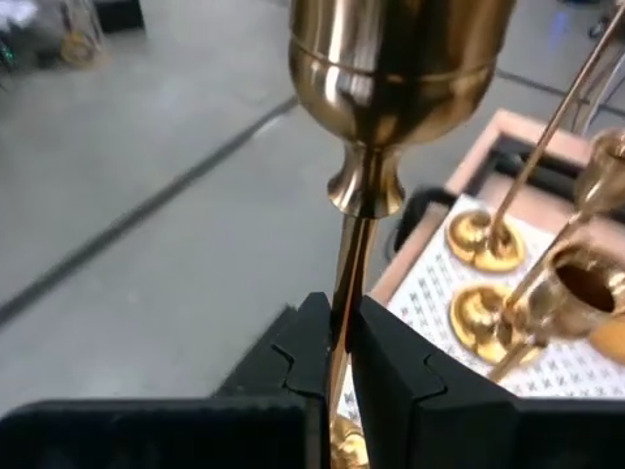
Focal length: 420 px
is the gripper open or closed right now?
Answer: it's closed around a thin brass stem.
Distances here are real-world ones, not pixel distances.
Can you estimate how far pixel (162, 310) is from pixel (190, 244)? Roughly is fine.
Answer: Around 0.3 metres, point to point.
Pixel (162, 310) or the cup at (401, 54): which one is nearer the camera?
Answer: The cup at (401, 54) is nearer the lens.
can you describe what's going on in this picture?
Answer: a black gripper is holding a shiny brass goblet-like piece by its thin stem, close to the camera. on the right, more brass pieces with round bases stand on a white surface with small dots or holes, beside a pinkish frame. the background is a plain grey floor with a dark line running across it.
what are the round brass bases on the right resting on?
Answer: a white dotted surface
